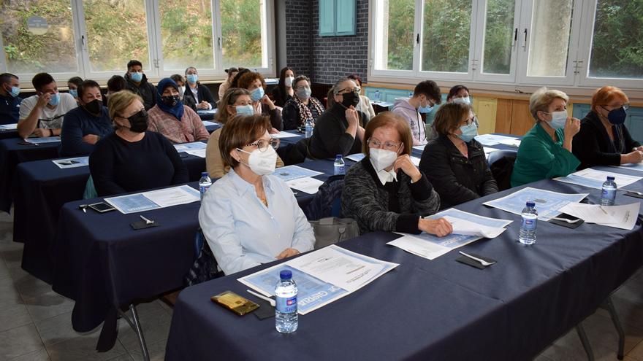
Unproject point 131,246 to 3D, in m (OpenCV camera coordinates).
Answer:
(-0.81, 0.28, 2.00)

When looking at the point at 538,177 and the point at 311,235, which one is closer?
the point at 311,235

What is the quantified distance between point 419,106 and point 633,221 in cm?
269

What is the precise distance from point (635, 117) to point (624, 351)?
12.4 feet

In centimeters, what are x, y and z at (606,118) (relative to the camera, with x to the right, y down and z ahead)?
(206, -45, 340)

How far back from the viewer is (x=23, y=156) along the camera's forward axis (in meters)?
3.92

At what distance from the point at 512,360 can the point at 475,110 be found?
575 cm

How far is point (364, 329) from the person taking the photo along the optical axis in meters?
1.22

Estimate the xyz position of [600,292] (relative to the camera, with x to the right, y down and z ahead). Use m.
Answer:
(1.10, 0.44, 1.86)

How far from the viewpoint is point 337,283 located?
4.82 feet

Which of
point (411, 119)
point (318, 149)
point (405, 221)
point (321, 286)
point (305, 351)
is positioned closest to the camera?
point (305, 351)

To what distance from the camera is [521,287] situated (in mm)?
1471

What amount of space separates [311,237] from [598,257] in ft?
3.73

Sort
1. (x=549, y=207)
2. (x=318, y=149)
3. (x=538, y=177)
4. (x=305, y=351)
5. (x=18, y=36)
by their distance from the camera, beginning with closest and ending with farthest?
(x=305, y=351) → (x=549, y=207) → (x=538, y=177) → (x=318, y=149) → (x=18, y=36)

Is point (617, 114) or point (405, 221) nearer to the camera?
point (405, 221)

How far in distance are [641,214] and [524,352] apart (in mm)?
1137

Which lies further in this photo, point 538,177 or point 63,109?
point 63,109

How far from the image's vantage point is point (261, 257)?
1951mm

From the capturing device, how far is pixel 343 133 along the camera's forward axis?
369 cm

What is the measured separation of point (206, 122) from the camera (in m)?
5.44

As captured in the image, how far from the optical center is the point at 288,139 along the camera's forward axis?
448 centimetres

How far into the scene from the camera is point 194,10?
8.55 metres

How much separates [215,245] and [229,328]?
2.09ft
